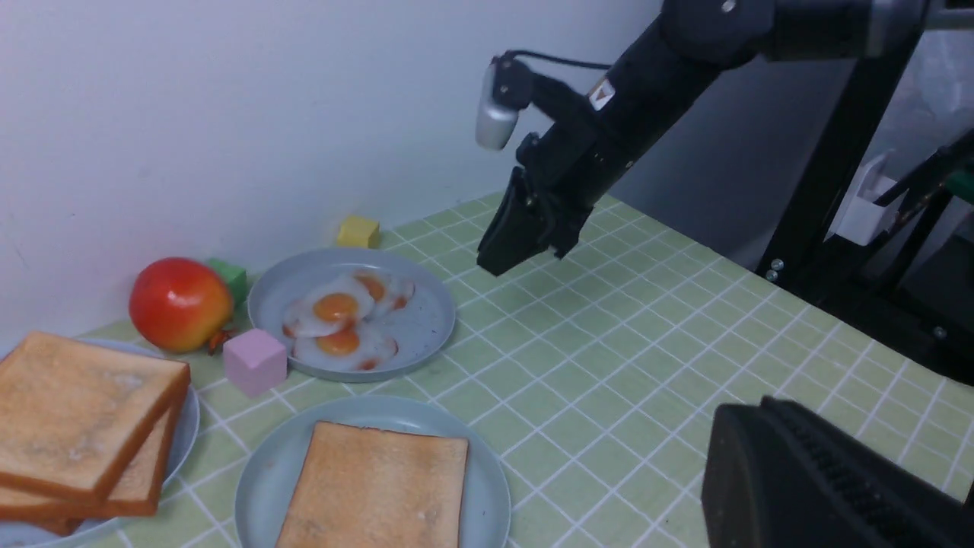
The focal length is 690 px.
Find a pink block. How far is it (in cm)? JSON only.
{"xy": [255, 352], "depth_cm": 55.2}
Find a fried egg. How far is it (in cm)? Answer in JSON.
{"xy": [356, 348], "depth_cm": 62.6}
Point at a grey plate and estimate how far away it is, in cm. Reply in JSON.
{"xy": [380, 412], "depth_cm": 56.3}
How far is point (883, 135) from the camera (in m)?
0.867
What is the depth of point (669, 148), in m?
1.186
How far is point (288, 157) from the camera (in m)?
0.649
